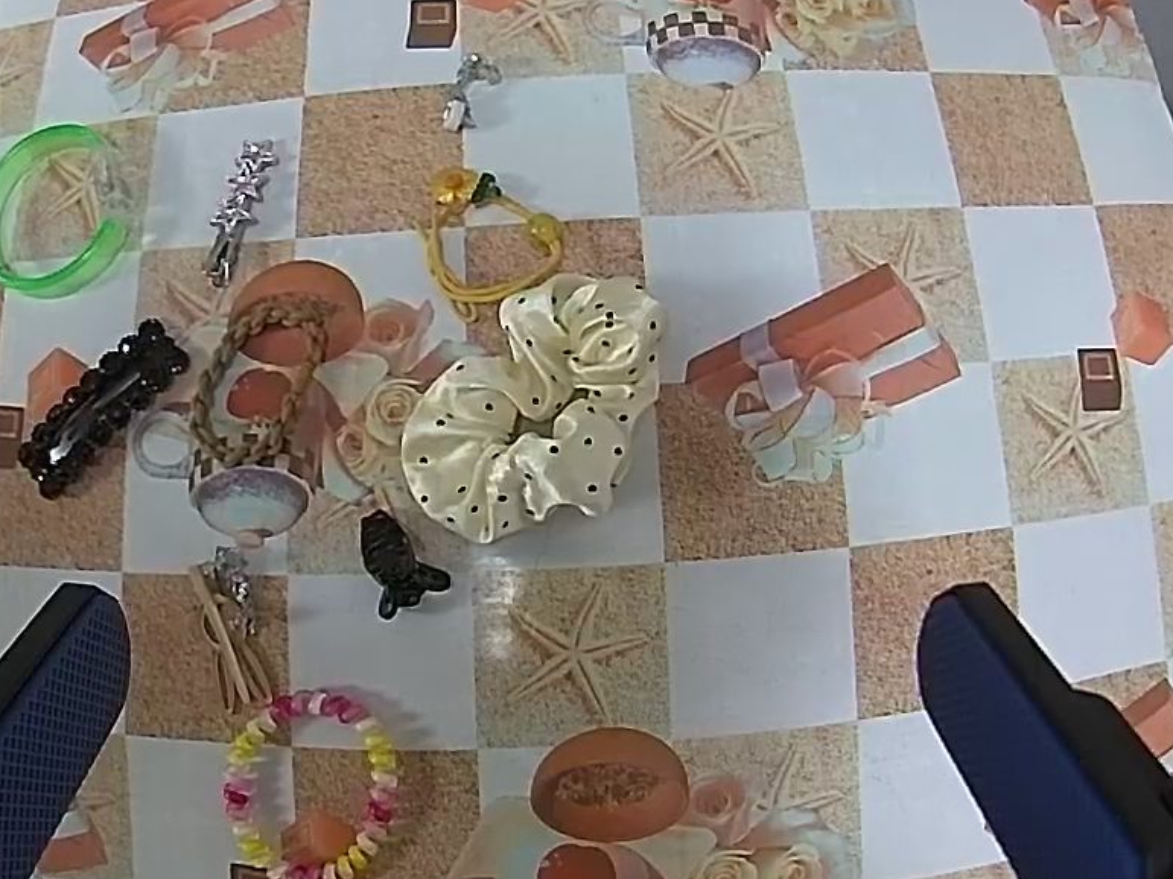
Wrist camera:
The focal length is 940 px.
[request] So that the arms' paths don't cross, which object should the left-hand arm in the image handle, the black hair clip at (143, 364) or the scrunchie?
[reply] the black hair clip
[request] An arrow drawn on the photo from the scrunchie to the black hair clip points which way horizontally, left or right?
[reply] left
